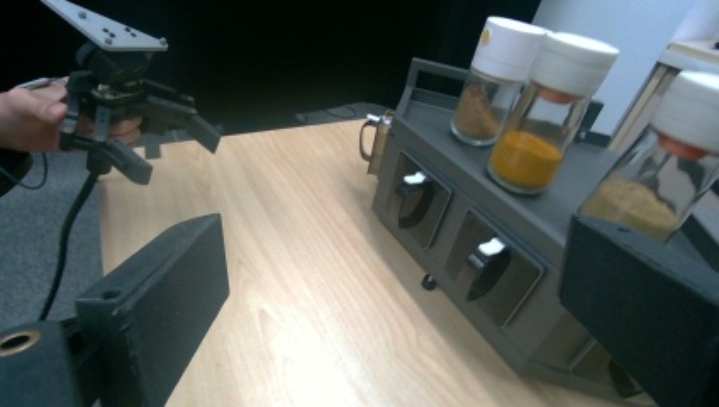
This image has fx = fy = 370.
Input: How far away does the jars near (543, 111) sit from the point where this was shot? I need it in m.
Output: Looks like 0.326 m.
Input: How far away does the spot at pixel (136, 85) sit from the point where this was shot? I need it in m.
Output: Looks like 0.375 m.
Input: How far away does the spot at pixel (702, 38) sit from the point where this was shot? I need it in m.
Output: Looks like 1.425 m.
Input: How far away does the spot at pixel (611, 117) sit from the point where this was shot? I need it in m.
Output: Looks like 1.539 m.
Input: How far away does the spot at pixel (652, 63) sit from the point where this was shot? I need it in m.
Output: Looks like 1.381 m.
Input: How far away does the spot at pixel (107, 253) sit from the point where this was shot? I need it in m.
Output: Looks like 0.390 m.
